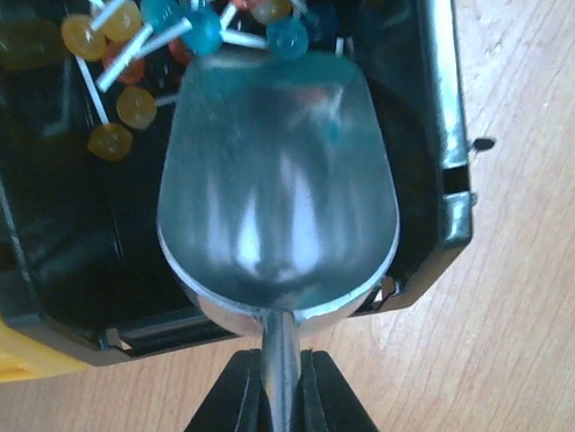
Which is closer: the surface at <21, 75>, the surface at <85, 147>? the surface at <21, 75>
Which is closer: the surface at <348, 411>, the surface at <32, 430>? the surface at <348, 411>
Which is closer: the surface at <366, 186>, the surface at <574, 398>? the surface at <366, 186>
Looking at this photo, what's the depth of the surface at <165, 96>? 16.9cm
